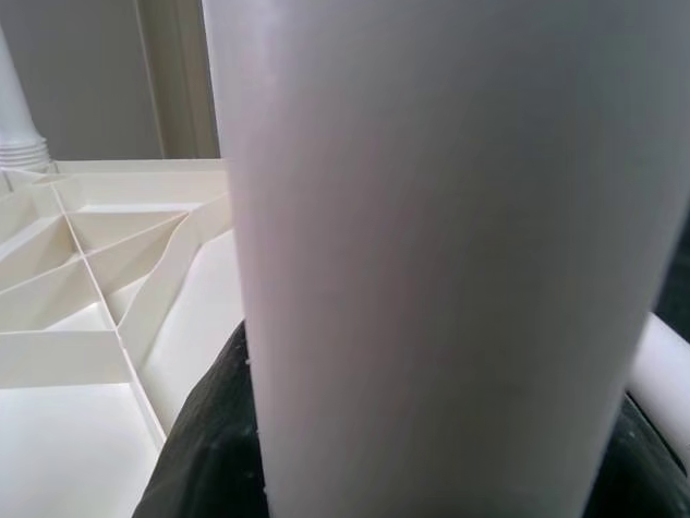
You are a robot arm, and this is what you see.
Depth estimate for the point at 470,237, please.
About 4.6 cm.

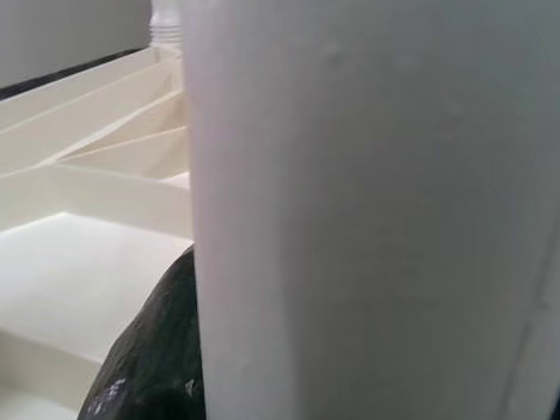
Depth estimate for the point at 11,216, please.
About 24.8 cm.

